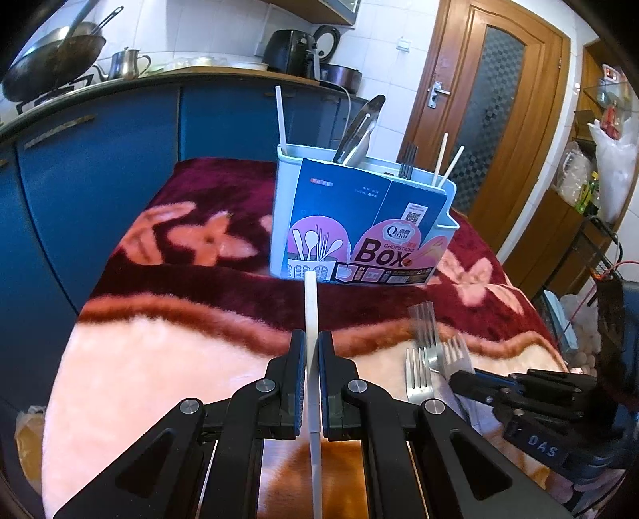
larger camera distance the point at 487,214 or the point at 316,357: the point at 487,214
more distant of the box / the point at 419,172: the point at 419,172
